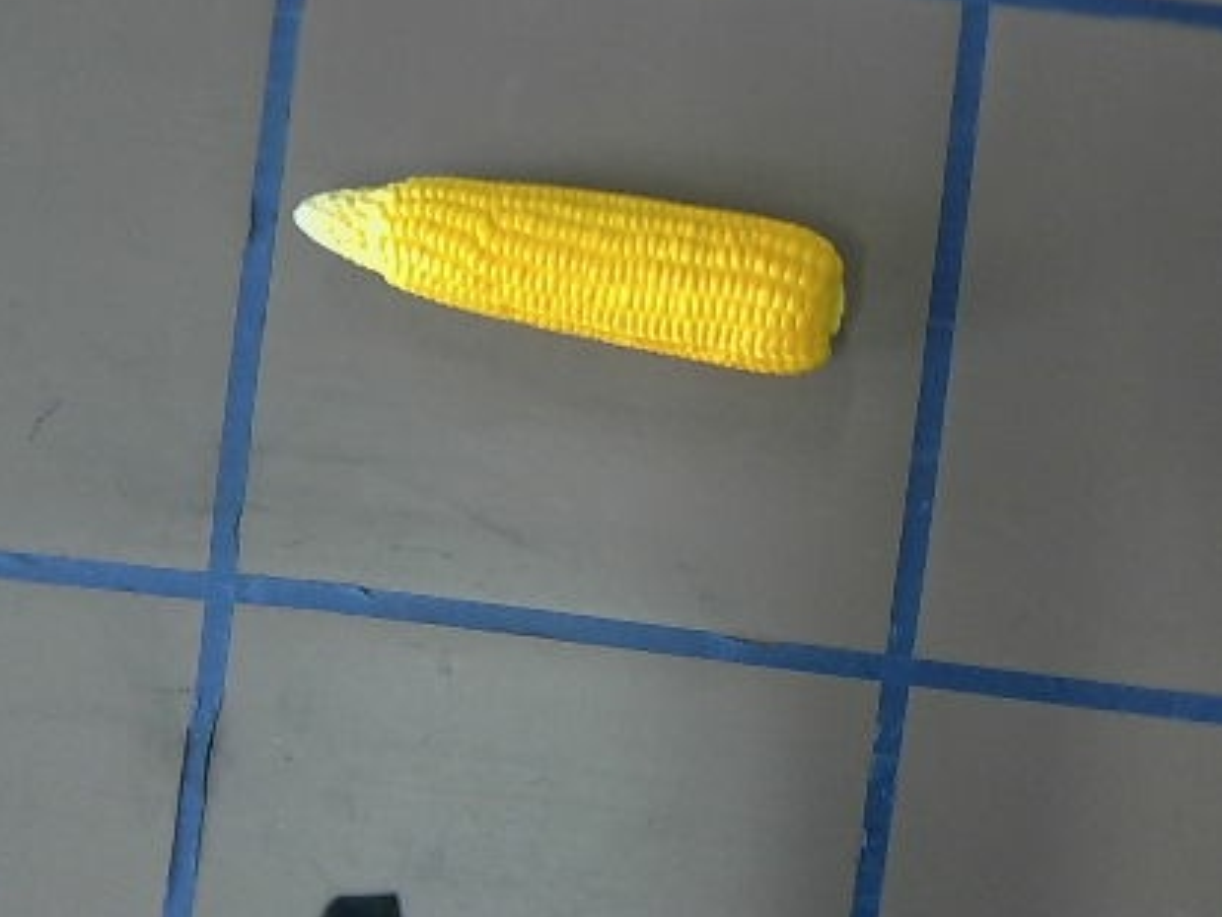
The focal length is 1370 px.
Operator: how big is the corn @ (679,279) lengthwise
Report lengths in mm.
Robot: 181 mm
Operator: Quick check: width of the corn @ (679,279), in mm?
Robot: 46 mm
